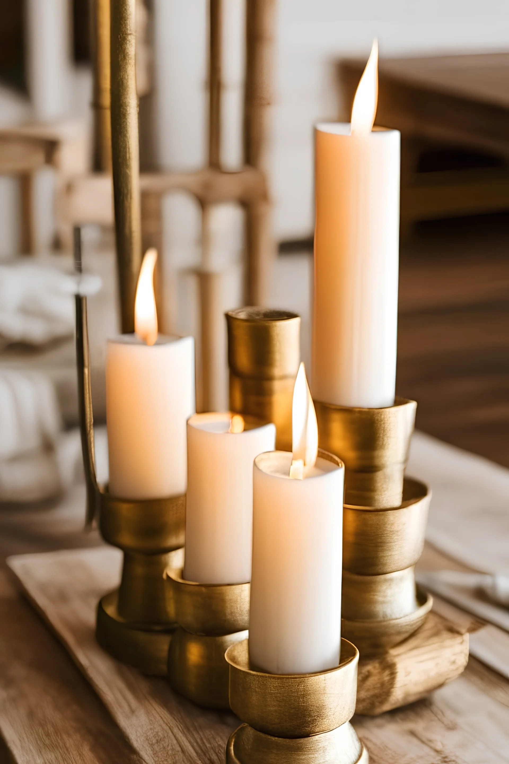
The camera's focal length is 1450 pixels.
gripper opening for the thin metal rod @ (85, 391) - 0.8 cm.
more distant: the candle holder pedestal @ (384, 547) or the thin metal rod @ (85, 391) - The thin metal rod.
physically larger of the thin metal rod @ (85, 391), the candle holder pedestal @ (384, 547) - The thin metal rod.
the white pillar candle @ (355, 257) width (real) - 4.6 cm.
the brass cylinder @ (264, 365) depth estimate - 85.4 cm.
